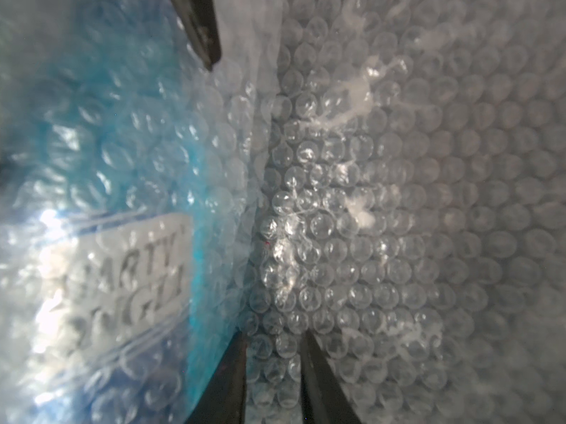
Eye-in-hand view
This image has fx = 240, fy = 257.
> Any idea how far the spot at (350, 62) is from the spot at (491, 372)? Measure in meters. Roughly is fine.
Approximately 0.14 m
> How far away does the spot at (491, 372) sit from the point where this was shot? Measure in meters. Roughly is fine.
Approximately 0.10 m
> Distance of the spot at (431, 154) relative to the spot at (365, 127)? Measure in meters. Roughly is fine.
Approximately 0.03 m
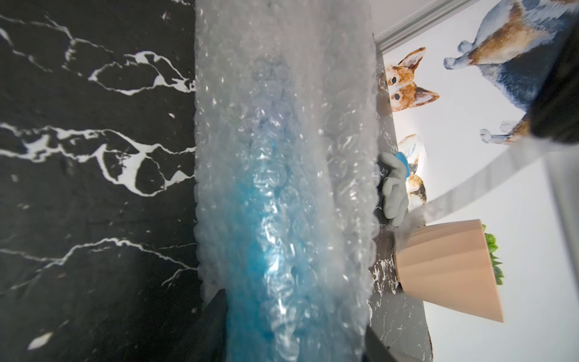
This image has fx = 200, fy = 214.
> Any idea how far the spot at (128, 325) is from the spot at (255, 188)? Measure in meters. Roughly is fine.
Approximately 0.08 m
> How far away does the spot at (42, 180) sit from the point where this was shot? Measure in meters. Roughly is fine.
Approximately 0.07 m
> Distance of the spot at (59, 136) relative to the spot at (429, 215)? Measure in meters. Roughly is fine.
Approximately 0.65 m
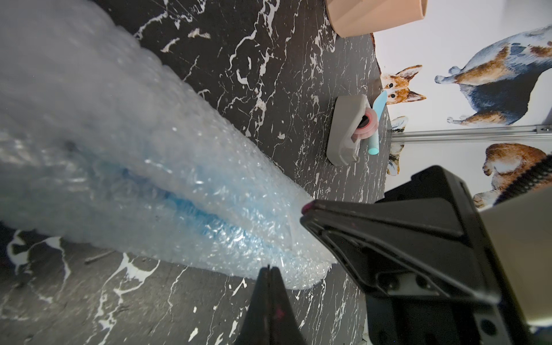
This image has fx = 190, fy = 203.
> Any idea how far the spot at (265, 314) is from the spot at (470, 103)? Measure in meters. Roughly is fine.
Approximately 0.85 m
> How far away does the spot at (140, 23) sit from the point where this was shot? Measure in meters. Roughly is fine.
Approximately 0.12 m
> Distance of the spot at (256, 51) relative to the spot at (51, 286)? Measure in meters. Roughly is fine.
Approximately 0.22 m
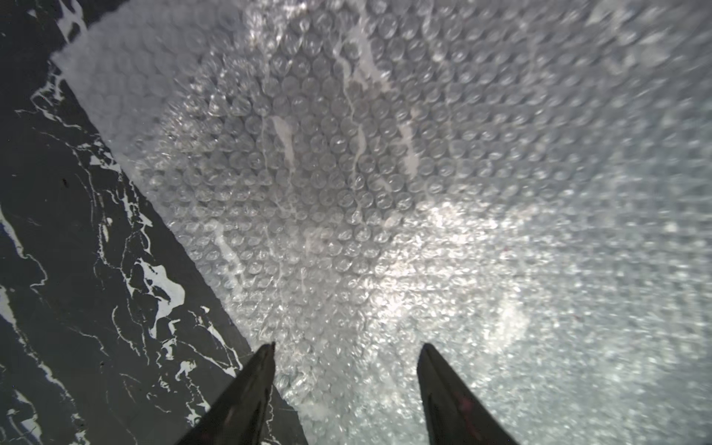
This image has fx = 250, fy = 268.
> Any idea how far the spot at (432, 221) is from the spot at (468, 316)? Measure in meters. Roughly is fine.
Approximately 0.06 m
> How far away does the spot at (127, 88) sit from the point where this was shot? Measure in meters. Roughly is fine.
Approximately 0.13 m
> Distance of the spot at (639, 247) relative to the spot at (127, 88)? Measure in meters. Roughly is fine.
Approximately 0.30 m
